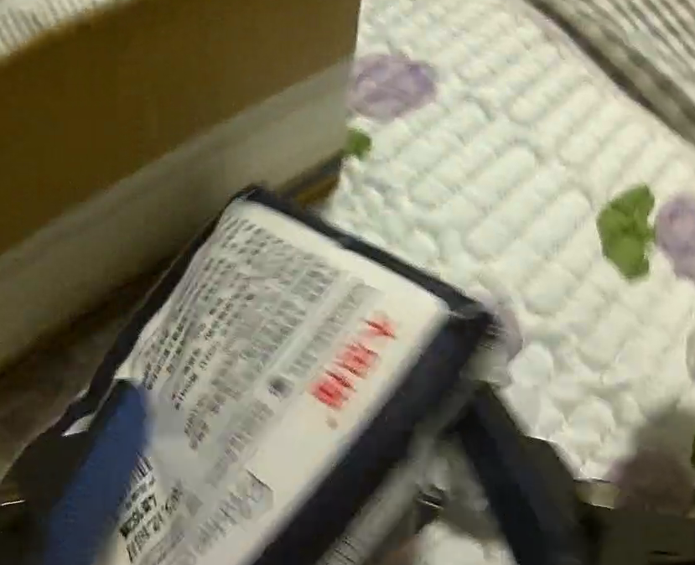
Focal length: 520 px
Q: Find the distance between the spot at pixel (363, 220) and the spot at pixel (570, 153). (in cm)
A: It comes to 8.9 centimetres.
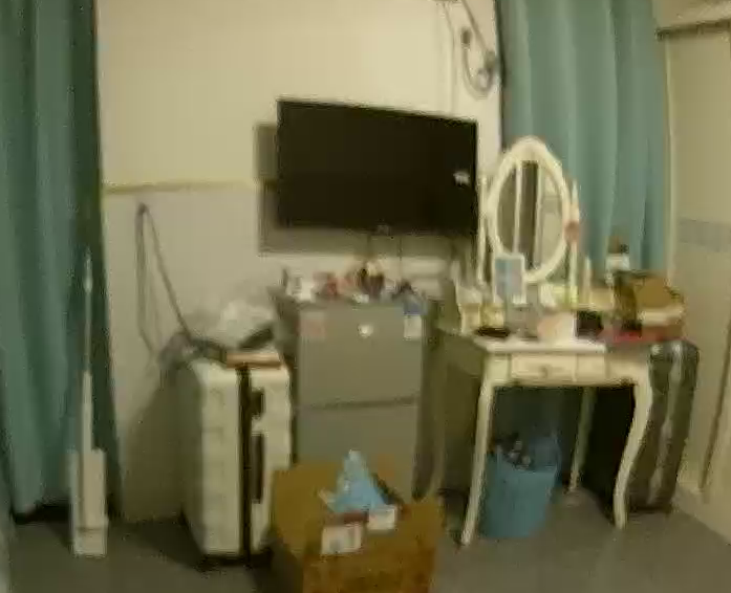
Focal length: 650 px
Q: Find the distance between the spot at pixel (80, 20) and the spot at pixel (586, 441). (in cm)
A: It comes to 242.1 centimetres.
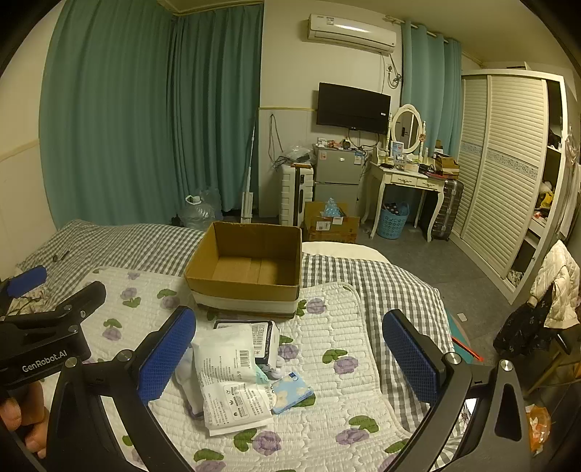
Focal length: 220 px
Q: Find the distance between the spot at pixel (141, 184) and the spot at pixel (369, 219). (in cm)
A: It comes to 219.3 centimetres.
